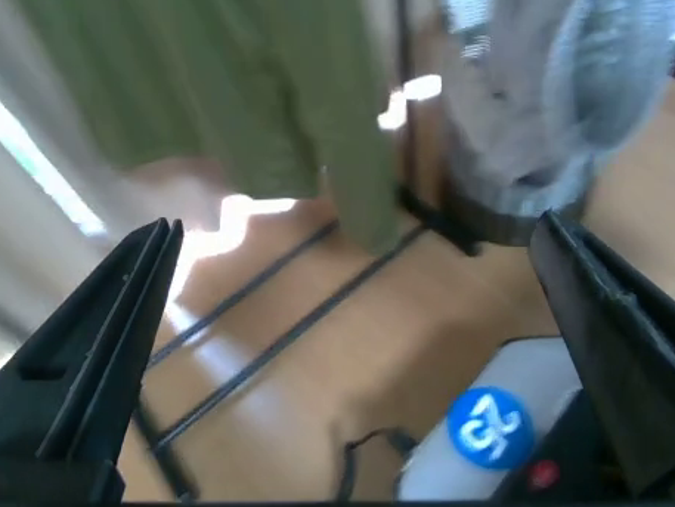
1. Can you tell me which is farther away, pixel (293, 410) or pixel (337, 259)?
Pixel (337, 259)
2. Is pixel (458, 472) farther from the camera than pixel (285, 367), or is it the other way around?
Pixel (285, 367)
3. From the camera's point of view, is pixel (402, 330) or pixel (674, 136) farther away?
Pixel (674, 136)
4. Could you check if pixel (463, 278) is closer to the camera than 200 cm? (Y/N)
Y
